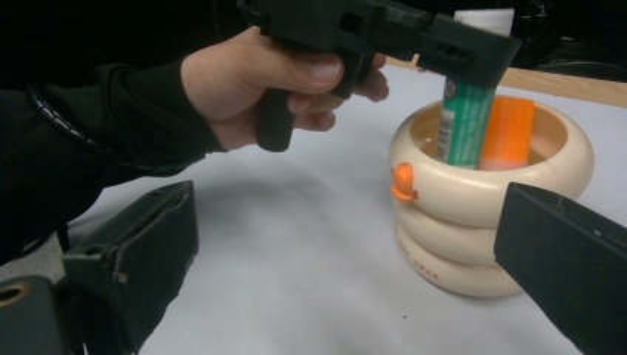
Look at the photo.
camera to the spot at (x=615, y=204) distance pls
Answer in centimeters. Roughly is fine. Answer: 24 centimeters.
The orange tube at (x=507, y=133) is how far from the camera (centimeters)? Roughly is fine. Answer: 18 centimeters.
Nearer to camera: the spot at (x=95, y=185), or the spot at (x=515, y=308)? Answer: The spot at (x=515, y=308).
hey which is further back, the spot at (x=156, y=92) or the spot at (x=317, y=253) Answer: The spot at (x=317, y=253).
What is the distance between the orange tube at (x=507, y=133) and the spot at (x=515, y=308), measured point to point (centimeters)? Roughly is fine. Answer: 11 centimeters.
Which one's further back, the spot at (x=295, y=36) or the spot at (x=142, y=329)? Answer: The spot at (x=295, y=36).
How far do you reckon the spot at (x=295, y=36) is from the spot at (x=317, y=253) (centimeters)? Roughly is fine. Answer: 17 centimeters.
